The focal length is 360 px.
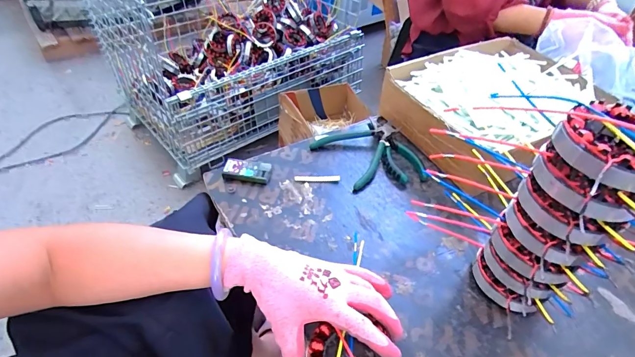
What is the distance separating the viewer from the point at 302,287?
0.337 metres

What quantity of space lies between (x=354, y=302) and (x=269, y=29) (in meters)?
1.204

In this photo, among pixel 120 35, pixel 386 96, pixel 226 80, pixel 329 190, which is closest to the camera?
pixel 329 190

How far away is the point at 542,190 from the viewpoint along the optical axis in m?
0.322

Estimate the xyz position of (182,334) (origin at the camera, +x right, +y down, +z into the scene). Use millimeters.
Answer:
(-139, 160, 375)

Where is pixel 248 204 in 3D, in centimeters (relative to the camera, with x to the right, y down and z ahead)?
(-9.7, 3.7, 50.8)

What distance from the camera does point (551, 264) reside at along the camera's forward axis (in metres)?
0.347

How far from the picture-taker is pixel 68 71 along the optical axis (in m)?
1.977

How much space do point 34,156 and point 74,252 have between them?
4.590 ft

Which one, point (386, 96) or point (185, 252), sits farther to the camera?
point (386, 96)

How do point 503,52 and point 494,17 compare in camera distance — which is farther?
point 494,17

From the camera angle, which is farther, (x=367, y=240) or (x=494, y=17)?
(x=494, y=17)

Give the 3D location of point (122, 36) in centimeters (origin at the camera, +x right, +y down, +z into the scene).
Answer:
(-69.3, -50.7, 129.8)

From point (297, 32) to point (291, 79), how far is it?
0.189 m

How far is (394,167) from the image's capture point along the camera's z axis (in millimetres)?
558

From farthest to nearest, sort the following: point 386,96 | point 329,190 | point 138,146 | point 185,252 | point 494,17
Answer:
1. point 138,146
2. point 494,17
3. point 386,96
4. point 329,190
5. point 185,252

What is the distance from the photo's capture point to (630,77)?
0.572 meters

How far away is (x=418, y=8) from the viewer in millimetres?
988

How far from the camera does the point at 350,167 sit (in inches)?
22.15

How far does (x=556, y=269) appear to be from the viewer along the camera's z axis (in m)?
0.352

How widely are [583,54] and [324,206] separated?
0.533 m

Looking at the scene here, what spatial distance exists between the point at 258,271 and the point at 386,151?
31.4cm

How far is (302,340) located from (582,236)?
263 mm
